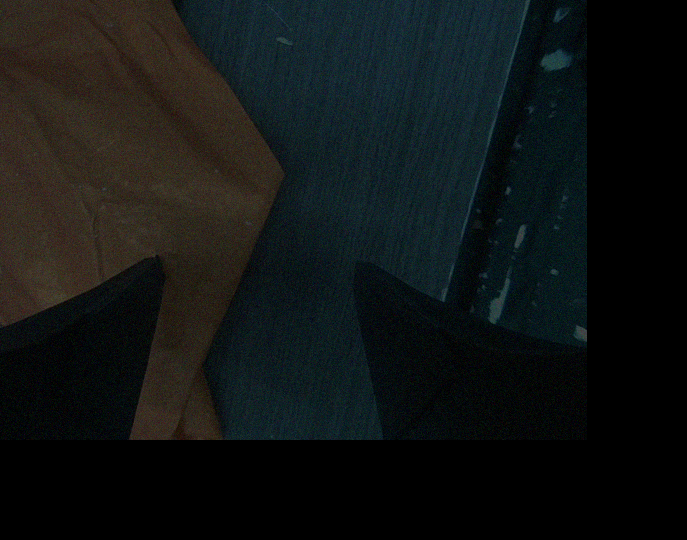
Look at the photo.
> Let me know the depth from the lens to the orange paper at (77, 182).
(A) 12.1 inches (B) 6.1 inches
(B)
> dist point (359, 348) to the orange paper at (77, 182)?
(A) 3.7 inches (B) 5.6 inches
(B)
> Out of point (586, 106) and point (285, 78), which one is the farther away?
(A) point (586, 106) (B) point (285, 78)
(B)
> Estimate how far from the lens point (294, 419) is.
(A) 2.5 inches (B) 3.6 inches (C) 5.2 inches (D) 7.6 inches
(D)
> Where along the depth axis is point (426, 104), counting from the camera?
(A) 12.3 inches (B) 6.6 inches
(B)
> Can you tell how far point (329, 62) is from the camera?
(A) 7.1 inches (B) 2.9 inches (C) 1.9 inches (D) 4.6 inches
(A)
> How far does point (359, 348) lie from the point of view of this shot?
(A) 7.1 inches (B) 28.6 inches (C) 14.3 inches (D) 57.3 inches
(A)
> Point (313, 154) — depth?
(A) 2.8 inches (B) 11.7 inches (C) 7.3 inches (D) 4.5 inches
(C)
